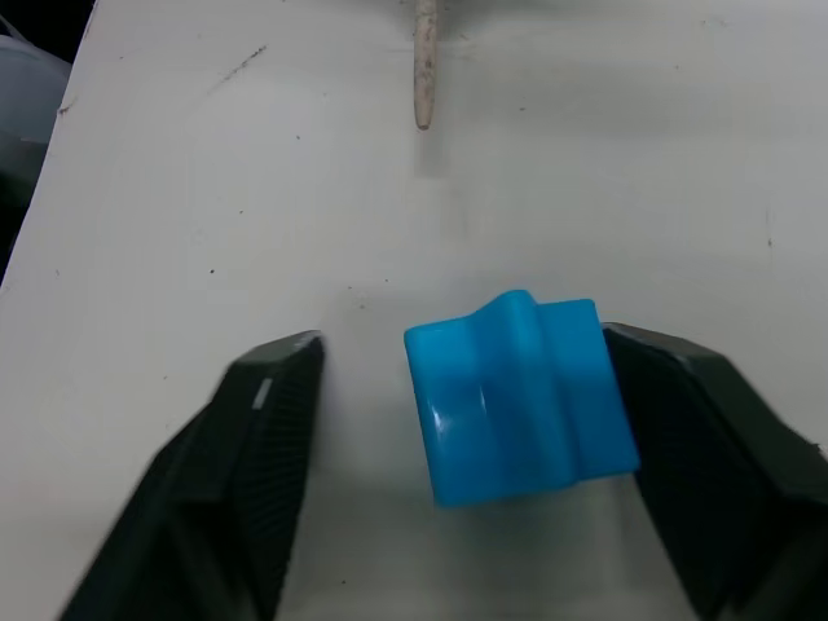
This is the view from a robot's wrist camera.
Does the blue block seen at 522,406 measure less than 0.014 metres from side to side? No.
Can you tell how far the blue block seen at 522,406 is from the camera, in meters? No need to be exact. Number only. 0.08
